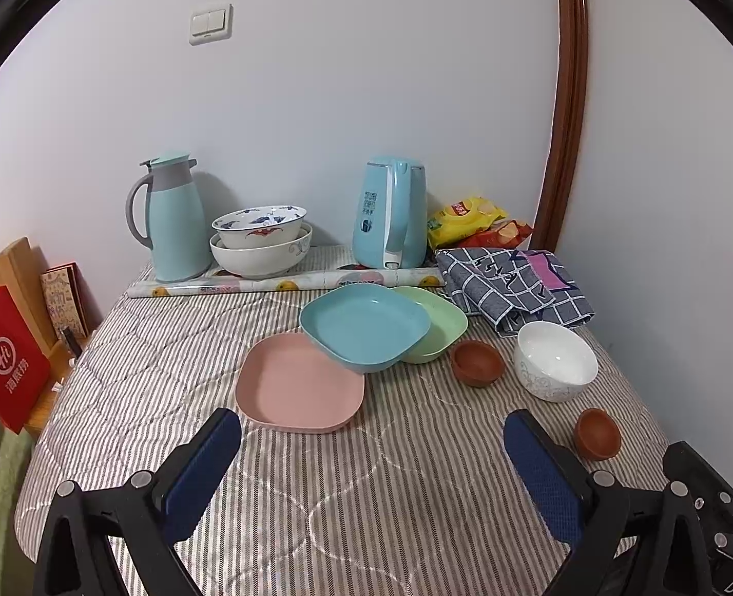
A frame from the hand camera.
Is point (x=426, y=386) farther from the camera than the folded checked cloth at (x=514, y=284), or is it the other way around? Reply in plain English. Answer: That's the folded checked cloth at (x=514, y=284).
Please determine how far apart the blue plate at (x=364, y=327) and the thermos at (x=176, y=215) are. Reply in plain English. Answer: They're about 40.8 cm apart.
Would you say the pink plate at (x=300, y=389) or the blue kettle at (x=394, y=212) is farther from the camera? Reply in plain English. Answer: The blue kettle, it's more distant.
